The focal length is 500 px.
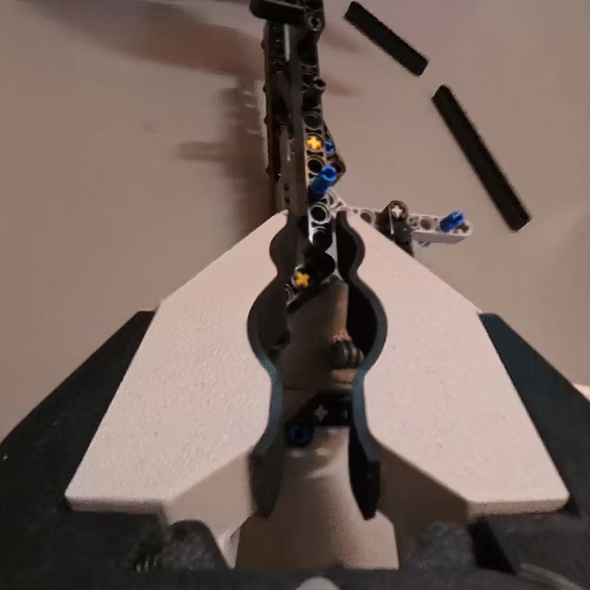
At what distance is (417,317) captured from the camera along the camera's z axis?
9.3cm

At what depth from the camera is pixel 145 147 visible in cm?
19.5

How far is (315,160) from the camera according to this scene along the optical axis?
0.494ft

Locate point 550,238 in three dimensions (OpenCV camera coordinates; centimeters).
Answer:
(12.5, -2.9, 23.7)

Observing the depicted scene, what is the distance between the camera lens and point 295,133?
0.156 metres

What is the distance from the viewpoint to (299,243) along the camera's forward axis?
0.144 metres

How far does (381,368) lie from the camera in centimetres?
8.3

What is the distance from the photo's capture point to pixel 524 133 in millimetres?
269

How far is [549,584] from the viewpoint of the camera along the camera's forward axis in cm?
5.7

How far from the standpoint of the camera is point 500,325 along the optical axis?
0.296ft

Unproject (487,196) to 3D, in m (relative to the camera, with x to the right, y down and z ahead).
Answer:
(0.095, -0.049, 0.237)
